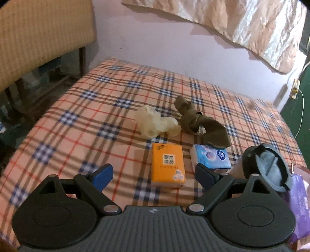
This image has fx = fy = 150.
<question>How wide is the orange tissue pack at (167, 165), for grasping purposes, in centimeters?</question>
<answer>About 5.4 centimeters across.</answer>
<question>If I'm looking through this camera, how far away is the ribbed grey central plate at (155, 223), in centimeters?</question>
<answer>5.2 centimeters or so.</answer>
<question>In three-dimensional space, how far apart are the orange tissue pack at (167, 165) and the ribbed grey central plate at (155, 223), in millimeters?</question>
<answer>I'd say 177 millimeters.</answer>
